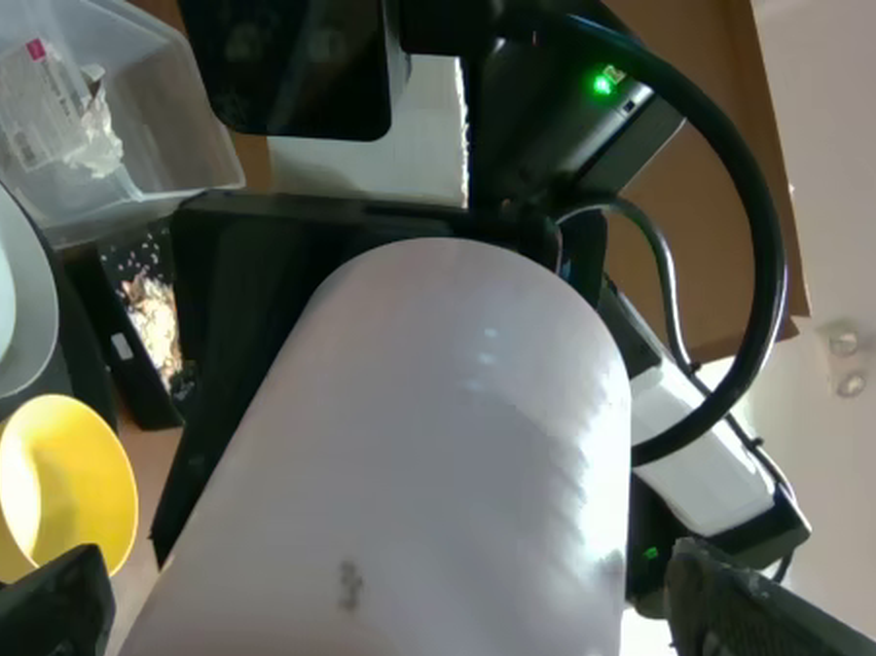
<question>which way from the gripper is the yellow bowl at [43, 495] in the image, left or right?
A. right
B. left</question>
<answer>B</answer>
<question>Would the fingertips end up beyond the yellow bowl at [43, 495] if the gripper moved forward exactly 20 inches?
A. Yes
B. No</question>
<answer>A</answer>
